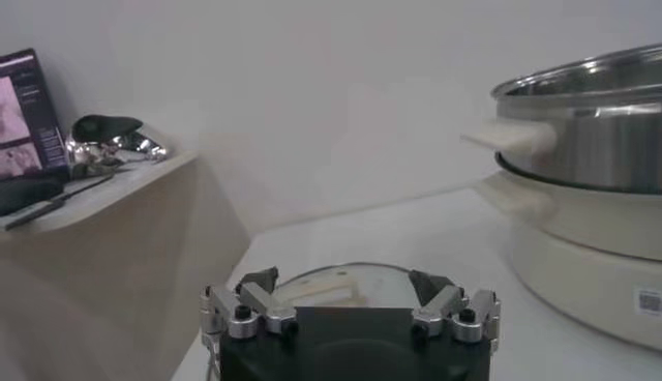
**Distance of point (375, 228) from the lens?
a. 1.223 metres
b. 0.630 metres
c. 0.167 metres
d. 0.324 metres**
b

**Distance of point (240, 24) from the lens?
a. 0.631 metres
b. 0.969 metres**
a

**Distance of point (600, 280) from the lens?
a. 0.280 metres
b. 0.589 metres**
a

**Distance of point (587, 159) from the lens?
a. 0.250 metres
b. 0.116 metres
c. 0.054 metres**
a

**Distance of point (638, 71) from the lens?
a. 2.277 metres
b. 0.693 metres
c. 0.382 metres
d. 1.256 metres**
c

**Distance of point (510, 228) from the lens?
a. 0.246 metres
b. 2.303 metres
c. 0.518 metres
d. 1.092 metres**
c

